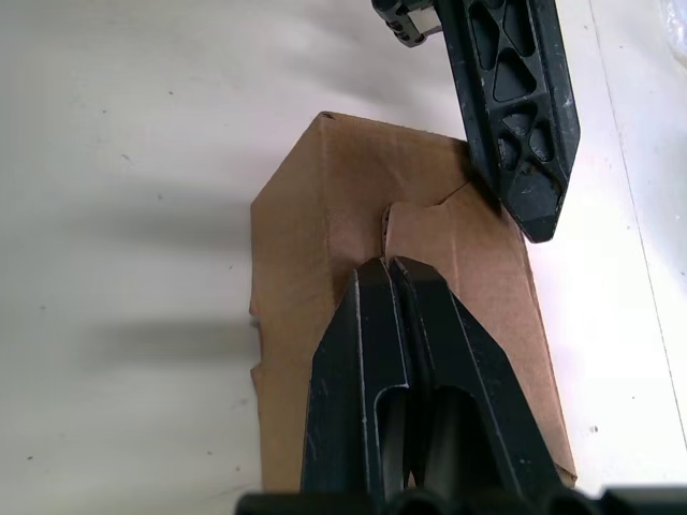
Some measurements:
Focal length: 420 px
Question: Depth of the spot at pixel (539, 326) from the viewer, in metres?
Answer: Maybe 0.120 m.

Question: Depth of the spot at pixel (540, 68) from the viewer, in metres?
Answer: Maybe 0.112 m.

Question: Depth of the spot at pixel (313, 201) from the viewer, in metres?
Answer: Maybe 0.104 m.

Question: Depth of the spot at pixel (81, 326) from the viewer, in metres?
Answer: Maybe 0.123 m.

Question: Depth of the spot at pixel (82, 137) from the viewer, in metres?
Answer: Maybe 0.137 m.

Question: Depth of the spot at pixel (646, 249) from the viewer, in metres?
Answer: Maybe 0.281 m.

